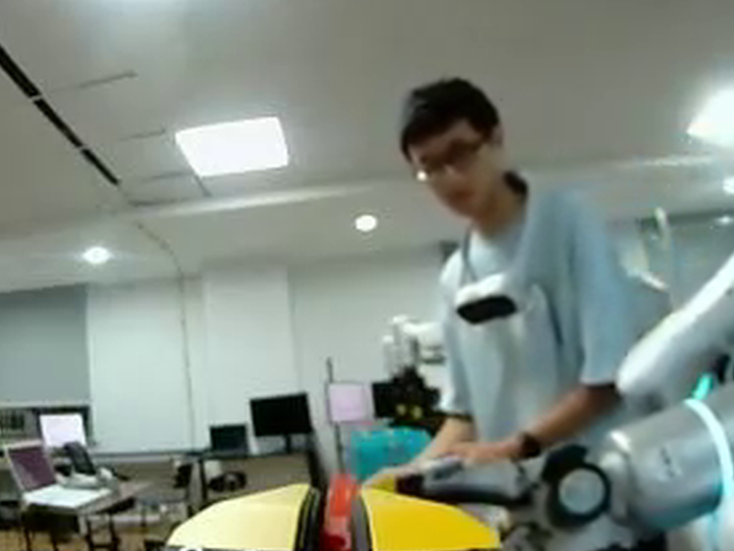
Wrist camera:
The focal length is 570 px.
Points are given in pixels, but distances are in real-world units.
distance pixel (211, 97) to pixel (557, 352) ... 230.2 cm
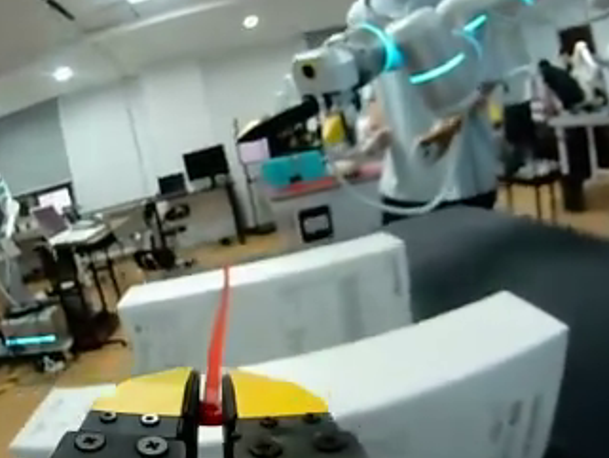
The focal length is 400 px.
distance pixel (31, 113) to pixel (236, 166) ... 288.5 cm
